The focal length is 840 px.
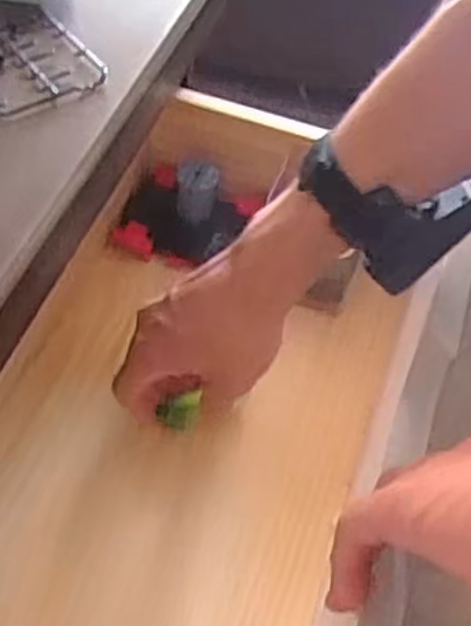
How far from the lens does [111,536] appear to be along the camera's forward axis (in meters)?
0.569

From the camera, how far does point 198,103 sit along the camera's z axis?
65.4 cm

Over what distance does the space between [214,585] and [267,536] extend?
50 millimetres

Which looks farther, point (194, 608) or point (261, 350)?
point (194, 608)

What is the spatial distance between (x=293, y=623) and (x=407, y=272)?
0.258 meters

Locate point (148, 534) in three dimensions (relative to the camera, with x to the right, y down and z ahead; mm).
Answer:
(-58, 148, 579)

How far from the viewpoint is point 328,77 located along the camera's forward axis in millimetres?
1088

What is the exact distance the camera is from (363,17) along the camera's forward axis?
0.997 meters

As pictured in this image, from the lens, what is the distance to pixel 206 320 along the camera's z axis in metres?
0.485

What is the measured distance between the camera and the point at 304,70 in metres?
1.094

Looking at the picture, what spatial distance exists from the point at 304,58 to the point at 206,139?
46.2cm

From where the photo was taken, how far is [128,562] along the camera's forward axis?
1.858 ft

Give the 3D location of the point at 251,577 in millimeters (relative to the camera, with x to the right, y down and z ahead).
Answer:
(11, 178, 589)

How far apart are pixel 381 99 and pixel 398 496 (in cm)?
18.9

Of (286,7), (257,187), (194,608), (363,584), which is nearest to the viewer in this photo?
(363,584)

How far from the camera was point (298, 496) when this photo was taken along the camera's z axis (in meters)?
0.617

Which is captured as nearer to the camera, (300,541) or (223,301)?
(223,301)

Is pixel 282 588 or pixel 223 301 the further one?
pixel 282 588

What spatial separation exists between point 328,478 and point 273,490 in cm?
4.1

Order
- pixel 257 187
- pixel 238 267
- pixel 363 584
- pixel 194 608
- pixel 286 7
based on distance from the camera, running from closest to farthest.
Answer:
pixel 363 584 < pixel 238 267 < pixel 194 608 < pixel 257 187 < pixel 286 7

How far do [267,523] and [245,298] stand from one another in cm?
20.5

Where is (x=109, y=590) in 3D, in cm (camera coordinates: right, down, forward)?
(-8.1, 17.7, 55.3)

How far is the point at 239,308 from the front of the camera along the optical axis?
0.476 metres
